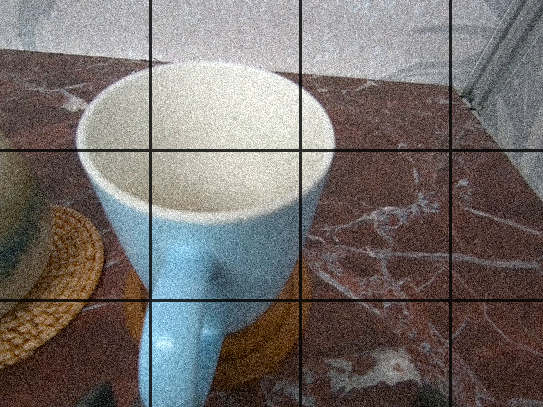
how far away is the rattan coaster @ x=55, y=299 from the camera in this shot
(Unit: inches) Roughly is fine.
6
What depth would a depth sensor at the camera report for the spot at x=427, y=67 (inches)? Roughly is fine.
17
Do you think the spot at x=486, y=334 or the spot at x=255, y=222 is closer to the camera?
spot at x=255, y=222
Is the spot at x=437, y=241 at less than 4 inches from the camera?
No
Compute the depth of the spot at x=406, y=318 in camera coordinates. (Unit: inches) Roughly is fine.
7
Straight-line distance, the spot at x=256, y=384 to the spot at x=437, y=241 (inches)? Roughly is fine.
7
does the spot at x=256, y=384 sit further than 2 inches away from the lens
Yes
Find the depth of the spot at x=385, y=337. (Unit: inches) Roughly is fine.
7
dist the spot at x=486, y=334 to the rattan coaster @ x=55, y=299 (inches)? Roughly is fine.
10
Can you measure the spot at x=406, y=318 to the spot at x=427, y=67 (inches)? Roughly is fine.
15
